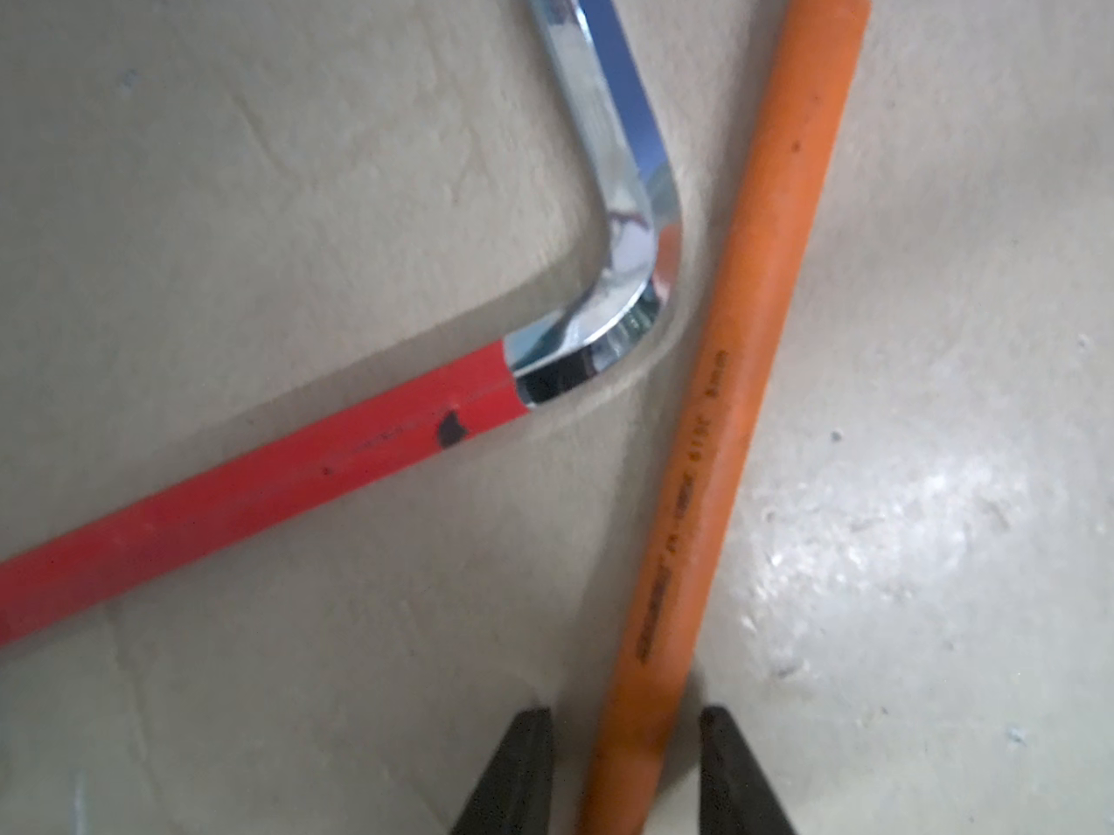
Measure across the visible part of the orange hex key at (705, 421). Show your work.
Real span ≈ 1.0 cm
Opposite edges: (681, 415), (752, 434)
Apparent span = √((752 − 681)² + (434 − 415)²) = 73 px
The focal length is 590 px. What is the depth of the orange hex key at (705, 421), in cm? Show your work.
Depth = focal length × real span ÷ apparent span = 590 × 1.0 ÷ 73 = 8.1 cm
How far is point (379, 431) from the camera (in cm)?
7.8
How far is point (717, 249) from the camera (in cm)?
8.5
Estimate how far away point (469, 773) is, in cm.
9.8
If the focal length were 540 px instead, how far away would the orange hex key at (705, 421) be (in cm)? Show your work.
Depth = focal length × real span ÷ apparent span = 540 × 1.0 ÷ 73 = 7.4 cm
